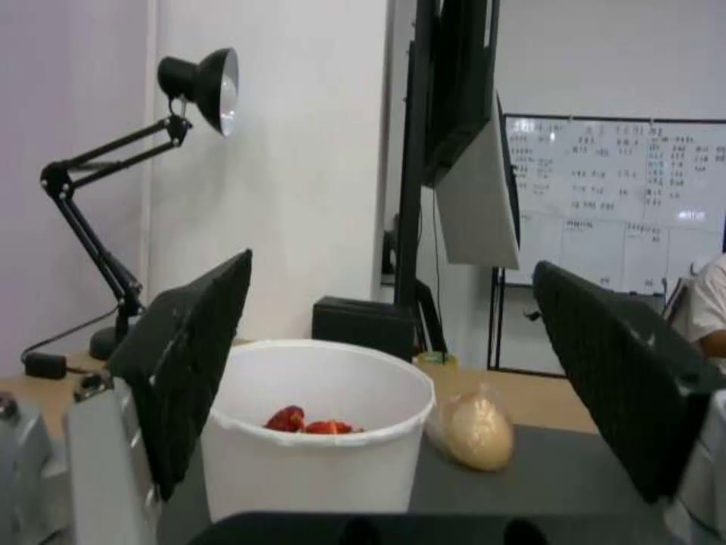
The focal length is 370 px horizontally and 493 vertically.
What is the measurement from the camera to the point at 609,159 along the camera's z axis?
8.779 ft

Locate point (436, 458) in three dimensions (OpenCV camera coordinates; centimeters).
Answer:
(9.1, 17.3, 44.8)

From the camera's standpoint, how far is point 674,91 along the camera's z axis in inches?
104.60

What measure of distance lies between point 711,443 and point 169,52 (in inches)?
40.61

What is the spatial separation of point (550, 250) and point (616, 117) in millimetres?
854

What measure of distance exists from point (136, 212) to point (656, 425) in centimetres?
97.9

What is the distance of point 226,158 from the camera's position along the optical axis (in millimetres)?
870

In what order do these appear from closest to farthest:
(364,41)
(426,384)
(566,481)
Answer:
(426,384), (566,481), (364,41)

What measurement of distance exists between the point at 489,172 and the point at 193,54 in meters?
1.35

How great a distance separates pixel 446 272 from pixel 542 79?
1.29 metres

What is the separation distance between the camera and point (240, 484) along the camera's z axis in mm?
265

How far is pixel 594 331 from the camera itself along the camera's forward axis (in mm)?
97

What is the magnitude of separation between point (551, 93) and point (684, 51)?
3.088 ft

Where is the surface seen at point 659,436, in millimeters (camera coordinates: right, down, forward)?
(64, 27, 78)

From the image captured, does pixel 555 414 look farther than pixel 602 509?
Yes

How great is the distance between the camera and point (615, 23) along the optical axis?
8.774 feet

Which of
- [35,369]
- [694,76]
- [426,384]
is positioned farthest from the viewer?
[694,76]

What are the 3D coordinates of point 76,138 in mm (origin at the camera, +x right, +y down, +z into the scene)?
(-676, -233, 856)

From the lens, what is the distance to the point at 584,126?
2.68m

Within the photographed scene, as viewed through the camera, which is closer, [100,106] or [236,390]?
[236,390]

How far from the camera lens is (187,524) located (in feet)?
1.04

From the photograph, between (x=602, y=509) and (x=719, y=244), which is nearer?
(x=602, y=509)

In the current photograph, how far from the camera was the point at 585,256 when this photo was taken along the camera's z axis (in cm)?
277.1
